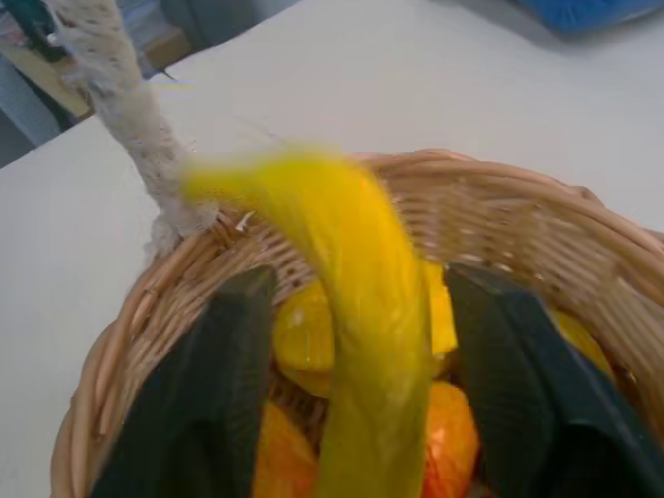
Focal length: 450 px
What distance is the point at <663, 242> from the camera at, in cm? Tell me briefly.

Depth: 16.9 centimetres.

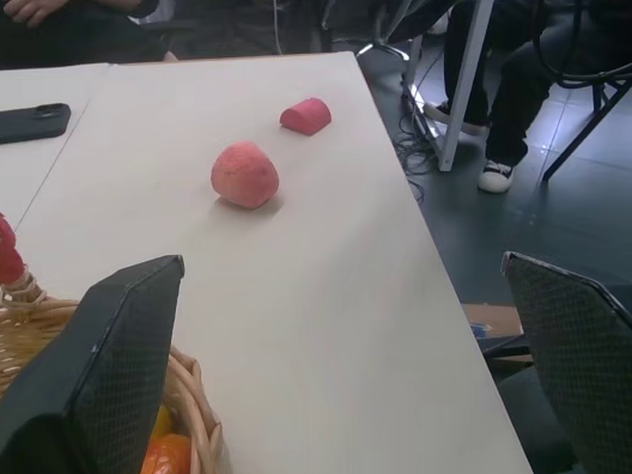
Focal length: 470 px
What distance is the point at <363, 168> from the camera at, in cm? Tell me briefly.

Depth: 52.3 centimetres.

